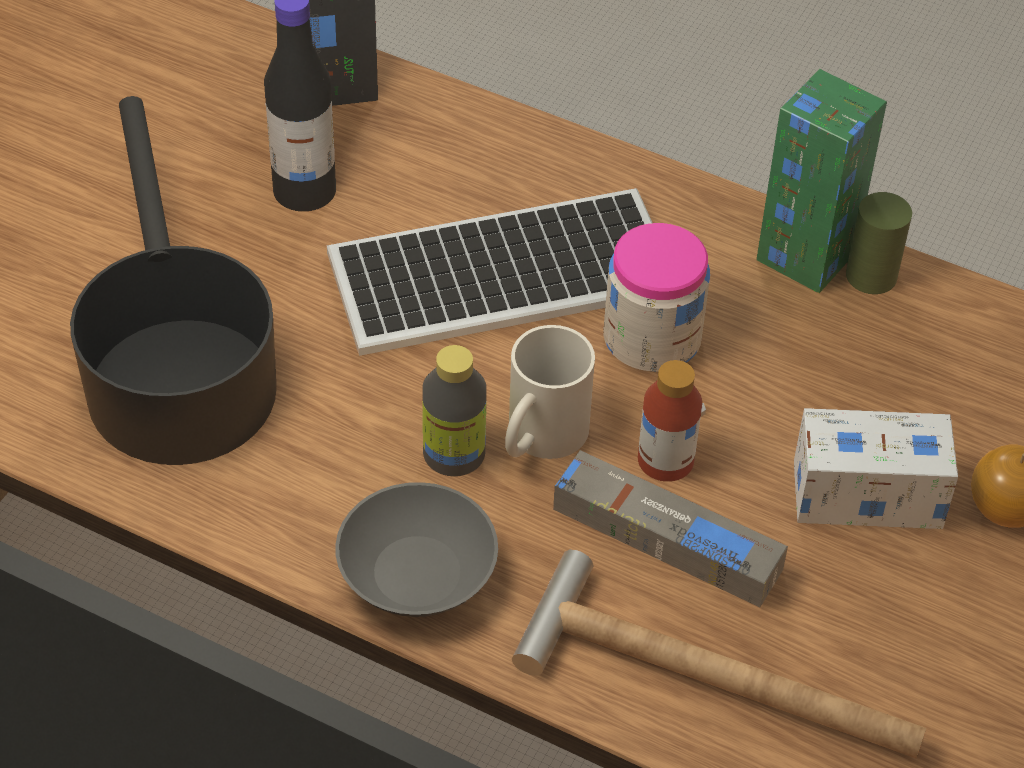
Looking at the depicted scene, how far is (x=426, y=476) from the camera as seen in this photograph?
1.87m

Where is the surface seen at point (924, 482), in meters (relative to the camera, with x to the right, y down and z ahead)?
(0.338, 0.081, 1.794)

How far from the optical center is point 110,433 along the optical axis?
1865 mm

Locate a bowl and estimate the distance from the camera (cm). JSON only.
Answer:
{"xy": [416, 549], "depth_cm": 181.1}

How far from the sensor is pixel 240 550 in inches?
71.32

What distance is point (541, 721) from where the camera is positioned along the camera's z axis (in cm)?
171.5

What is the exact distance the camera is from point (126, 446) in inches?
73.35

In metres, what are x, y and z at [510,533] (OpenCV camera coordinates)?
(-0.001, 0.125, 1.829)

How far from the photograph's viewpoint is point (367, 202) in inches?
81.70

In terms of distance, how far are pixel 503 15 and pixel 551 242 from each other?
1457 millimetres

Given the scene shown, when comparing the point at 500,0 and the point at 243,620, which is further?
the point at 500,0

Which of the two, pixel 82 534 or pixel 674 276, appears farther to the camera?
pixel 82 534

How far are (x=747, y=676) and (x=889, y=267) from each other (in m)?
0.46

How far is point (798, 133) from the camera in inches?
74.69

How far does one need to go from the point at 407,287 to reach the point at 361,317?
0.06 meters

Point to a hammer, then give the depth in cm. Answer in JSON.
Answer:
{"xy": [694, 662], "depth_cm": 172.3}

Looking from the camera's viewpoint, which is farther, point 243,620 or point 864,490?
point 243,620

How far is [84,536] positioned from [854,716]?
1327mm

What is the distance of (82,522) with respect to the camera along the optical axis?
1853mm
